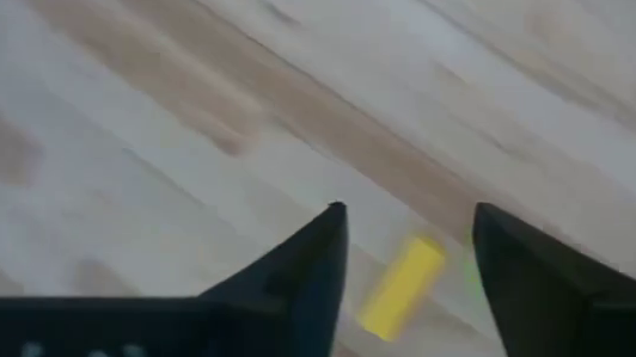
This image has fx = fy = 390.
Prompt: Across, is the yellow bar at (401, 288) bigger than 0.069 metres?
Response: no

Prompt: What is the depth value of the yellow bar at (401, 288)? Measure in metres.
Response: 0.254 metres

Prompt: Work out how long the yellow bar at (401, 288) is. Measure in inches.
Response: 3.0 inches

